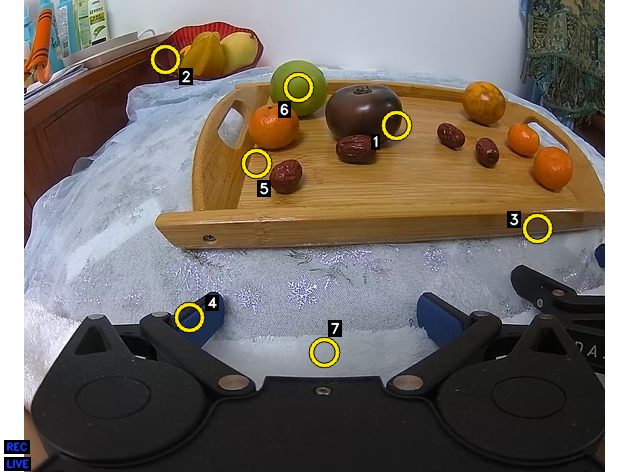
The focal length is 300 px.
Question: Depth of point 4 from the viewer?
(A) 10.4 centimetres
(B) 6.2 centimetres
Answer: A

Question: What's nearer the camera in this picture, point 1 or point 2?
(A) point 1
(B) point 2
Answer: A

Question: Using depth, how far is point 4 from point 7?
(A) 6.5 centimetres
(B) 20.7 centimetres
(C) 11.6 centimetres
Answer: A

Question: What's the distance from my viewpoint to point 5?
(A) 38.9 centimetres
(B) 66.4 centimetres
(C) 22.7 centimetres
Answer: C

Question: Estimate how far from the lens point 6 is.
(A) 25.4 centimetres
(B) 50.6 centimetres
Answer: A

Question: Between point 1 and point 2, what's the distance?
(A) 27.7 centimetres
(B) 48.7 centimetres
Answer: B

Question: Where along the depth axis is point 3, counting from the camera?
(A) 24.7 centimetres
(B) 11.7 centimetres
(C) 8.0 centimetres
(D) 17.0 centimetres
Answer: D

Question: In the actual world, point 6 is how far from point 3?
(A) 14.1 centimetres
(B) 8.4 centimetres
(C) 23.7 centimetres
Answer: C

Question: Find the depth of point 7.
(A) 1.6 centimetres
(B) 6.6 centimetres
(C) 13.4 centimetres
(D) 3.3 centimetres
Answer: C

